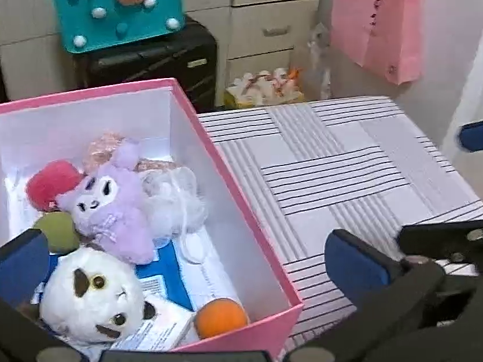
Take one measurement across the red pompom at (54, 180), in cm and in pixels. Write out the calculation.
Physical size ≈ 6.1 cm
Opposite edges: (33, 206), (70, 162)
Apparent size = √((70 − 33)² + (206 − 162)²) = 57 px
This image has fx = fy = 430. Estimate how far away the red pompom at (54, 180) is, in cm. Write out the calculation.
Distance from the camera = focal length × physical size ÷ apparent size = 430 × 6.1 ÷ 57 = 46.0 cm
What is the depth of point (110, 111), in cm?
45.4
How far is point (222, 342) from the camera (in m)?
0.24
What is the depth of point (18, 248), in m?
0.12
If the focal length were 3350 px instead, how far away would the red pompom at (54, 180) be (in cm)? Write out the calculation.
Distance from the camera = focal length × physical size ÷ apparent size = 3350 × 6.1 ÷ 57 = 358.5 cm
